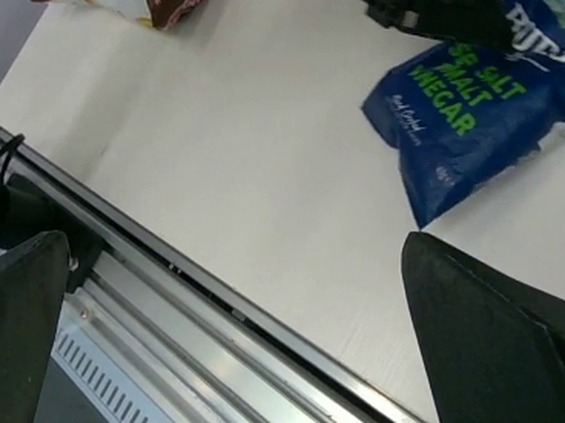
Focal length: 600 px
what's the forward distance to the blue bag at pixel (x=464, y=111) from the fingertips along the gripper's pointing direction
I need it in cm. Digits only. 19.3
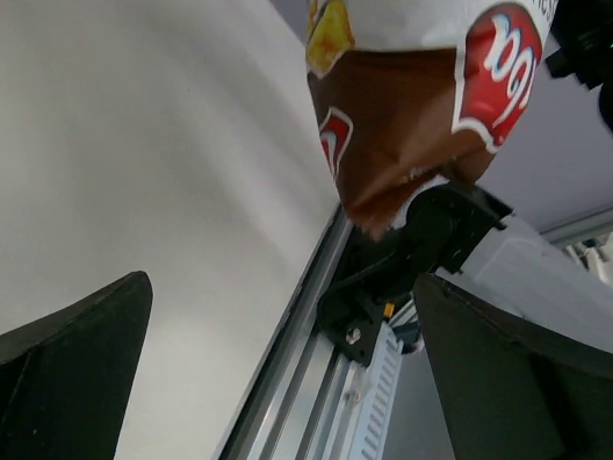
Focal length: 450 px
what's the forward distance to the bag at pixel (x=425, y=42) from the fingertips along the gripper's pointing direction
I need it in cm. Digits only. 6.9
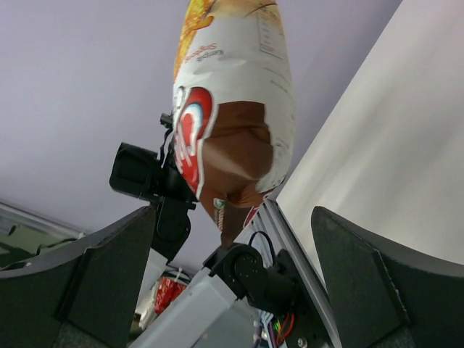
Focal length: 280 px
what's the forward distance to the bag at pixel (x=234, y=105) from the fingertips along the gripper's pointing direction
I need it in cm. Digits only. 7.3
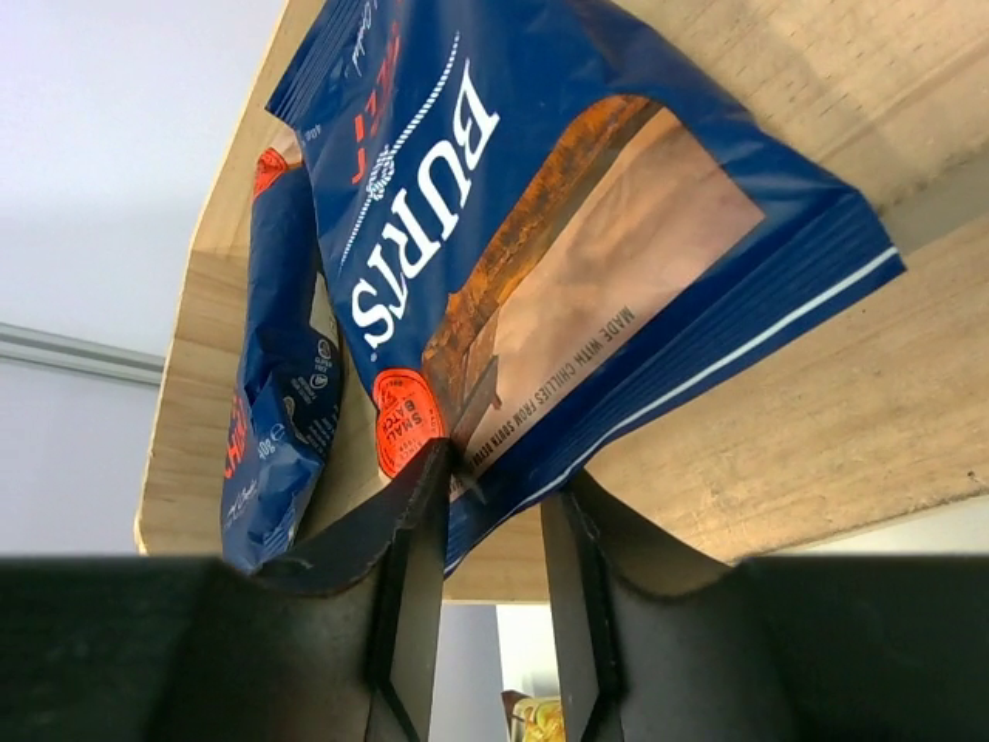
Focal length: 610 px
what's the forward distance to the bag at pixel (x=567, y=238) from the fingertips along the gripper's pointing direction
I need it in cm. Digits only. 0.9
